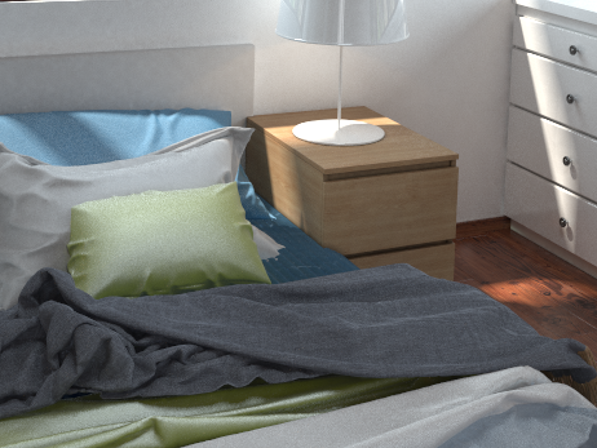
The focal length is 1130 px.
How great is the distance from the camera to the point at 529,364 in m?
2.28

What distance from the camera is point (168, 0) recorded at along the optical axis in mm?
3427

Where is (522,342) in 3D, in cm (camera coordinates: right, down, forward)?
(45, 23, 235)

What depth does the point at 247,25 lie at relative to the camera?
140 inches

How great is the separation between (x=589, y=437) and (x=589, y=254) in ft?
5.21

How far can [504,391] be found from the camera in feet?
7.09

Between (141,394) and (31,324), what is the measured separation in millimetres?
266

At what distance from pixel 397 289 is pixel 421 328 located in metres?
0.24

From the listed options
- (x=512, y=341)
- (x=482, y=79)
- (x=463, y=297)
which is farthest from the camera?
(x=482, y=79)

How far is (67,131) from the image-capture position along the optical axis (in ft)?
10.6

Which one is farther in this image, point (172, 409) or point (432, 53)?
point (432, 53)

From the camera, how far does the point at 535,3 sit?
3.81 meters

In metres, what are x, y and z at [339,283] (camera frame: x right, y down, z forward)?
(0.09, 0.12, 2.54)

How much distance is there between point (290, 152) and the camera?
3.32 m

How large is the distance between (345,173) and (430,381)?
0.93m

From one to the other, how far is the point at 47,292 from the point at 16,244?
45 centimetres

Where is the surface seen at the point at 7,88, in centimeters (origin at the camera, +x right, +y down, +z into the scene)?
(-84, -39, 328)

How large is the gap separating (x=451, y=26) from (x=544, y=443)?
6.56 ft

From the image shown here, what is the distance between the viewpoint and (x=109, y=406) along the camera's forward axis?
7.19ft

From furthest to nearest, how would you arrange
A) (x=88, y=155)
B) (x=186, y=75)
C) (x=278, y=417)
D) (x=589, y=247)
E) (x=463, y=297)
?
1. (x=589, y=247)
2. (x=186, y=75)
3. (x=88, y=155)
4. (x=463, y=297)
5. (x=278, y=417)

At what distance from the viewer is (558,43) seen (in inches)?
147

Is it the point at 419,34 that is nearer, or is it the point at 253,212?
the point at 253,212

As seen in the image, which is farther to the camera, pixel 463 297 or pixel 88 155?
pixel 88 155
